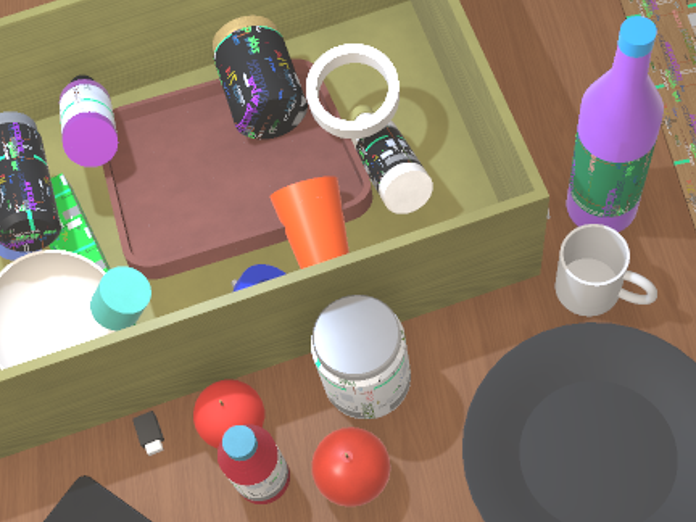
closer to camera: the bottle at [253, 464] or the mug at [596, 263]?
A: the bottle B: the mug
Answer:
A
what depth is the tray at [215, 178] at
A: 119.7 centimetres B: 73.5 centimetres C: 195.0 centimetres D: 45.1 centimetres
Answer:
A
Estimate the true distance between the tray at [215, 178] and the mug at [596, 263].
A: 41.4 centimetres B: 22.8 centimetres C: 12.6 centimetres
Answer:
A
Camera-to-point [200, 405] range?
A: 59.3 centimetres B: 109.7 centimetres C: 32.1 centimetres D: 202.7 centimetres
Answer:
B
how far point [558, 390] from the bottle at [253, 464]
A: 31.9 centimetres B: 17.6 centimetres
Answer:
A
What's the depth of point [682, 384] in this frame?
A: 1100.9 centimetres B: 109.9 centimetres C: 236.9 centimetres D: 510.7 centimetres
Answer:
B
Give me the range from the camera to point [68, 121].
A: 76.0 centimetres B: 174.3 centimetres C: 115.1 centimetres D: 50.2 centimetres
Answer:
C
